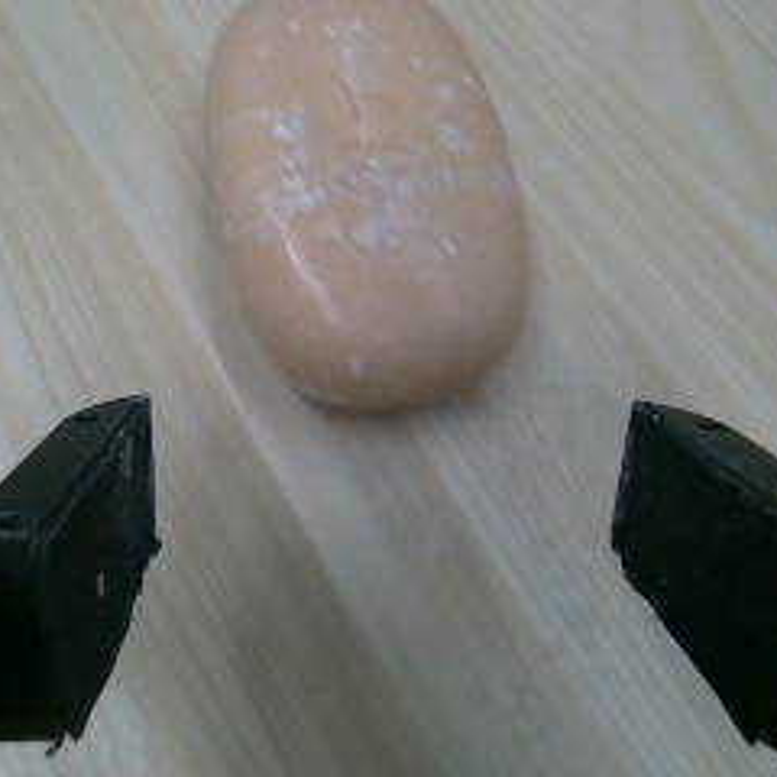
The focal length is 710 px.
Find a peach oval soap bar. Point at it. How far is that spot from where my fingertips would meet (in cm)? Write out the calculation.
Where the fingertips would meet: pixel (371, 429), depth ≈ 11.2 cm
Peach oval soap bar: pixel (367, 202), depth ≈ 12.4 cm
Ahead = object depth - fingertip depth = 12.4 - 11.2 = 1.2 cm
Right of the fingertips ≈ 0.0 cm
Down from the fingertips ≈ -3.9 cm
Straight-line distance = √(ahead² + right² + down²) = √(1.2² + 0.0² + (-3.9)²) = 4.1 cm
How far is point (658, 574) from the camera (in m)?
0.089
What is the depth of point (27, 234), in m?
0.147
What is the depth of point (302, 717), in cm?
12.6
